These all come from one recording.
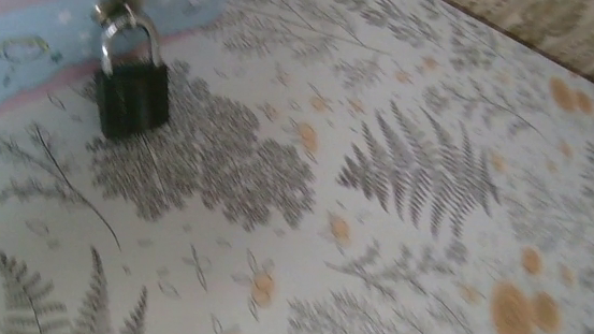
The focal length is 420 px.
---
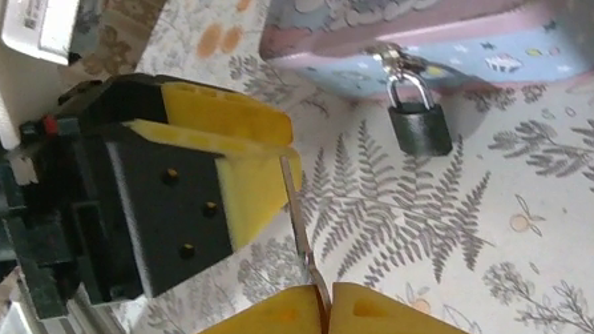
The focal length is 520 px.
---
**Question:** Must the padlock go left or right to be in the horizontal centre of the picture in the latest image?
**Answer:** left

